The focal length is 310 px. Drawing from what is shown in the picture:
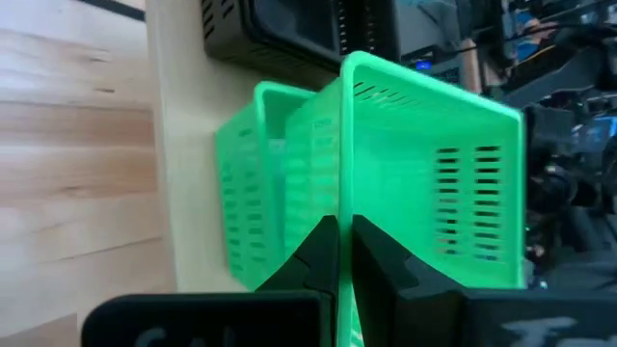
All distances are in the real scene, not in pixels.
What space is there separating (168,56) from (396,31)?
17.9 cm

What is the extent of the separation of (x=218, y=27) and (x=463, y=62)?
180.4 cm

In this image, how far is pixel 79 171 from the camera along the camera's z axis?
258 millimetres

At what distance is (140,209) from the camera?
0.29 m

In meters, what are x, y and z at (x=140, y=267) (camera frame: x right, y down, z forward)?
(-0.159, 0.084, 0.288)

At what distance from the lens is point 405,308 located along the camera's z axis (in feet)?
0.18

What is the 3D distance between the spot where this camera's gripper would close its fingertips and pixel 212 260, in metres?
0.10

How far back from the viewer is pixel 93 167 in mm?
267

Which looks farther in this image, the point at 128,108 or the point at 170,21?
the point at 128,108

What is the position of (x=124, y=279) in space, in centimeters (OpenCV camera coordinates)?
(-16.7, 9.2, 27.6)

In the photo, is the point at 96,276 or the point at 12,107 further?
the point at 96,276

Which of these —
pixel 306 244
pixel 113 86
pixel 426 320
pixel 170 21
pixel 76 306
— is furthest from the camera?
pixel 113 86

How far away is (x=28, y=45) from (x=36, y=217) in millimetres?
134

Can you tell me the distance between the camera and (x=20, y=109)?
0.23 metres

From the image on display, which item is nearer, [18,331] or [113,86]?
[18,331]

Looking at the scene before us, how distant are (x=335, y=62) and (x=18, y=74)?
0.24m

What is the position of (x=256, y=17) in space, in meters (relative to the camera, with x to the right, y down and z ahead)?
(-0.024, -0.070, 0.136)

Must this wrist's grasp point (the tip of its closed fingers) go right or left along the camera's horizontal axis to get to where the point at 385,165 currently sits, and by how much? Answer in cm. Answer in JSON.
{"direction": "right", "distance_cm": 3.4}

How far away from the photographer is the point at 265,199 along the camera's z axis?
149 millimetres

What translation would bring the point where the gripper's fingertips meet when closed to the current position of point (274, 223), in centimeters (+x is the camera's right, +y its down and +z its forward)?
(-2.8, 0.3, 4.1)

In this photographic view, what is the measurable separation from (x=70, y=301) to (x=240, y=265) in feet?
0.57

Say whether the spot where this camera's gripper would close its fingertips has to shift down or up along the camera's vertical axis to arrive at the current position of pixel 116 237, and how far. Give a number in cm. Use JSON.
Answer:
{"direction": "down", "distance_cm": 3.5}

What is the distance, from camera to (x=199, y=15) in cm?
18.9

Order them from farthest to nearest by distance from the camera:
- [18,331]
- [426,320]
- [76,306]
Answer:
[76,306] → [18,331] → [426,320]

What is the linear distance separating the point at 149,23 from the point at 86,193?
0.17 metres

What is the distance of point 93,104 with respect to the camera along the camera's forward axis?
271 millimetres

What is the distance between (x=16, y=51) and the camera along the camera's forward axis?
23.5 centimetres
